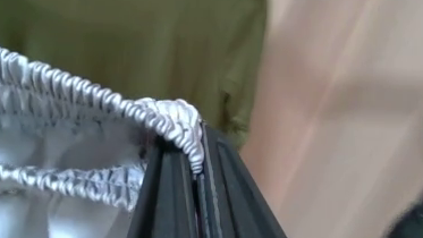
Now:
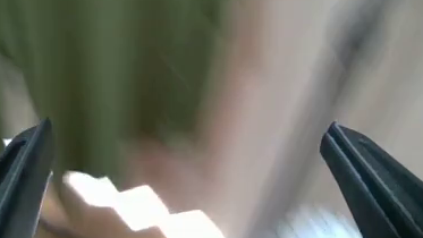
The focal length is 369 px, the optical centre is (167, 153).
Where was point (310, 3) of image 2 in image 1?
[338, 165]
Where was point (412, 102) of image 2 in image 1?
out of view
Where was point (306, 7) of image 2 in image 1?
[334, 167]
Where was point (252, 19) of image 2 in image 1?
[276, 170]
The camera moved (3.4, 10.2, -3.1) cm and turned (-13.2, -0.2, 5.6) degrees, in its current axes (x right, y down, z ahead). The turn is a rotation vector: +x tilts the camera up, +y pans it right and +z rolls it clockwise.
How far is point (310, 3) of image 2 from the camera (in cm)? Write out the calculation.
In image 1: (338, 165)
Lens distortion: small
With the camera's turn undone = (338, 165) rotated by (13.2, 0.2, -5.6) degrees = (340, 62)
Parallax in y = 62 - 3 = 59 px
Pixels from centre = 62 - 153 = -91 px
Depth = (focal length * move down - pixels from centre * move ahead) / parallax = (369 * 10.2 - (-91) * (-3.1)) / 59 = (3763.8 - 282.1) / 59 = 3481.7 / 59 = 59.0 cm
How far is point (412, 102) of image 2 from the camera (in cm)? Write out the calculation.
In image 1: out of view, so can't triangulate
Depth: about 63.1 cm
